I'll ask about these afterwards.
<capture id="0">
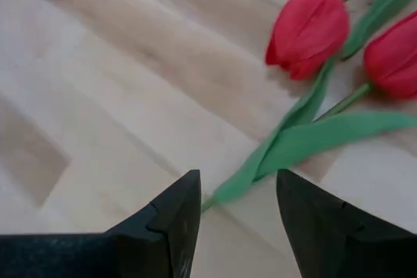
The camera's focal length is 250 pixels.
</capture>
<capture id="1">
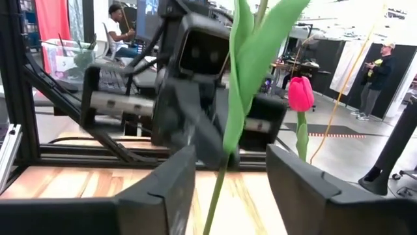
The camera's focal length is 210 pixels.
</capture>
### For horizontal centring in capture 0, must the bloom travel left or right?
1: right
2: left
2: left

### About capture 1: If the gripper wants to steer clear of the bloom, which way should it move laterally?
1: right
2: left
2: left

